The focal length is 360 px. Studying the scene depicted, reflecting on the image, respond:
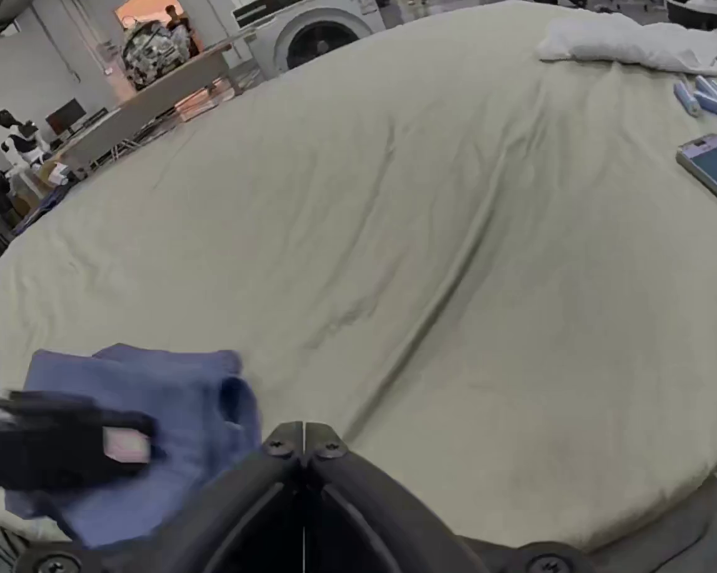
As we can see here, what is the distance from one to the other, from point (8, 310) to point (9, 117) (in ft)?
12.84

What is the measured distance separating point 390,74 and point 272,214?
38.0 centimetres

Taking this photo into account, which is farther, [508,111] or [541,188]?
[508,111]

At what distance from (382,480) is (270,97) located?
84.8 cm

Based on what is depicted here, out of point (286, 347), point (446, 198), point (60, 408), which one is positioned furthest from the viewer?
point (446, 198)

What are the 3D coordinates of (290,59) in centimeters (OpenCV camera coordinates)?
(-27.4, -101.6, 135.8)

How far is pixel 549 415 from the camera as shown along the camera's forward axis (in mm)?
166

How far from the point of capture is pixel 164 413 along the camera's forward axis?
7.26 inches

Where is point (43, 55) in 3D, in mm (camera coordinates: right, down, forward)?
(-5103, -3912, 3404)

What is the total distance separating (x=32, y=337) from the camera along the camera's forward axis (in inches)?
14.69

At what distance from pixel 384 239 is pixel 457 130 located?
0.17m

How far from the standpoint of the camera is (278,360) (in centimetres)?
24.2

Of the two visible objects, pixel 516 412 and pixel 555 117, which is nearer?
pixel 516 412

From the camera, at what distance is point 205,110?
0.98 m

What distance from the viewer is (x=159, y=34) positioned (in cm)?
104.2

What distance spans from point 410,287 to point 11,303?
78.8 centimetres

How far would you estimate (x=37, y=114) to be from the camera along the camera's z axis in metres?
3.44

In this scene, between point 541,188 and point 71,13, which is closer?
point 541,188

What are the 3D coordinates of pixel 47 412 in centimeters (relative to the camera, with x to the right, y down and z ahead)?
(-15.8, 7.0, 12.9)

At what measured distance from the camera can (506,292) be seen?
219 millimetres

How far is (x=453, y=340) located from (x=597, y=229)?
13.4cm

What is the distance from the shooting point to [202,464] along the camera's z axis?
17.3cm

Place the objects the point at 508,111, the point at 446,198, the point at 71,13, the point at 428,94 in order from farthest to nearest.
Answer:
the point at 71,13, the point at 428,94, the point at 508,111, the point at 446,198
